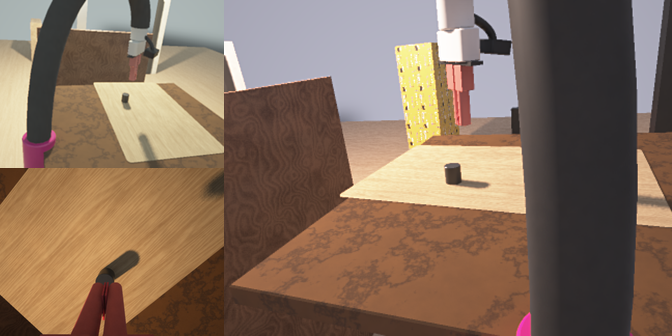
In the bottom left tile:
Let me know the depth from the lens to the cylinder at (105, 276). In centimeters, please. approximately 19.5 cm
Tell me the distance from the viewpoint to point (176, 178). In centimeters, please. approximately 19.6 cm
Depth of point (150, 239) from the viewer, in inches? approximately 8.4 in
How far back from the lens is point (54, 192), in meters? approximately 0.213 m
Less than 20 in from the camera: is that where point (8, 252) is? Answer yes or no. yes
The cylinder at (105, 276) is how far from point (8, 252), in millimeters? approximately 203 mm
